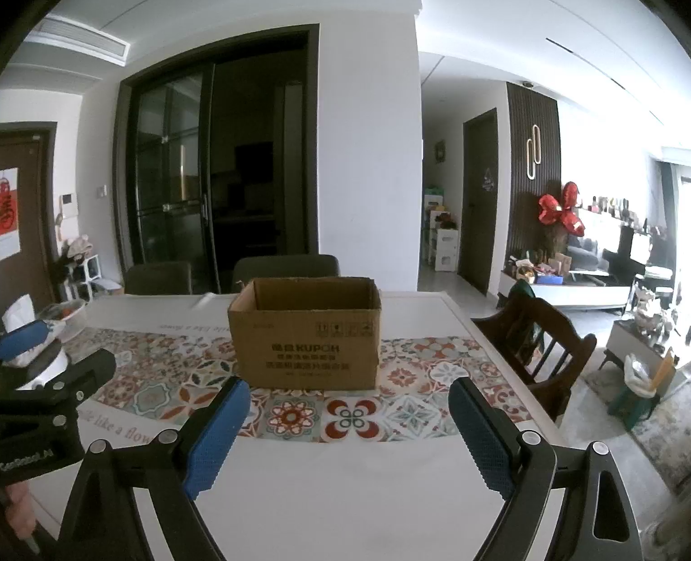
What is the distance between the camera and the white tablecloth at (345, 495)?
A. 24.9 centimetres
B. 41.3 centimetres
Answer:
A
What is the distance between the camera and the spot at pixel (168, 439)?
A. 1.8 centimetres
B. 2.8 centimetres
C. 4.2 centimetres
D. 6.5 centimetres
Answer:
D
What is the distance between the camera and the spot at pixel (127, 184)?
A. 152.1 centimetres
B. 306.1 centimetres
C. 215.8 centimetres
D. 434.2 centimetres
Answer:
A
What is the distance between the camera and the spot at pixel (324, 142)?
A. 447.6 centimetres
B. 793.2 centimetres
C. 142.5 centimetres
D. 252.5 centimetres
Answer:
C
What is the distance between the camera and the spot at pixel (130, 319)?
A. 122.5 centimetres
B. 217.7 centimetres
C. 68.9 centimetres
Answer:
C
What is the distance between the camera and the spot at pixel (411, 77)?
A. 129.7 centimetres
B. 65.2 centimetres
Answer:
A
